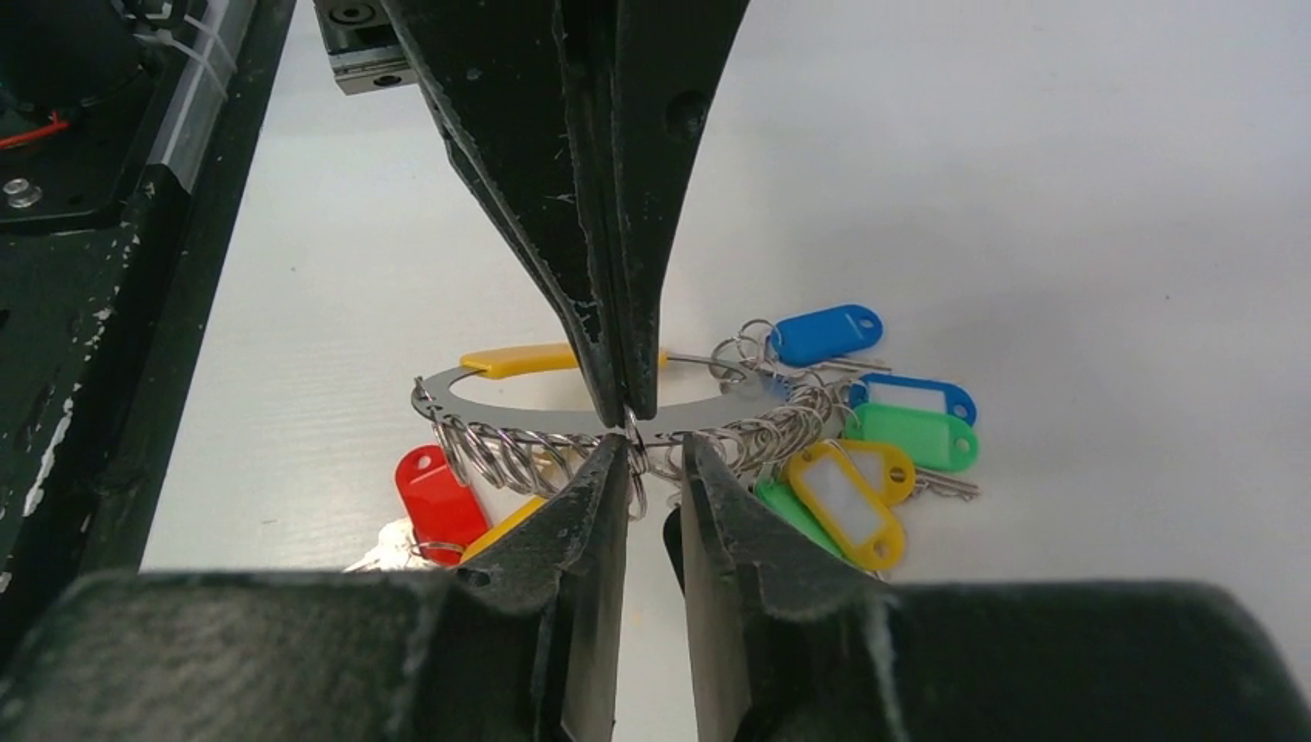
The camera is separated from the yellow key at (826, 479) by nine inches.
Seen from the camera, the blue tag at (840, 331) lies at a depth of eleven inches.
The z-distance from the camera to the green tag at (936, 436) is ten inches.
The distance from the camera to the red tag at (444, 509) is nine inches.
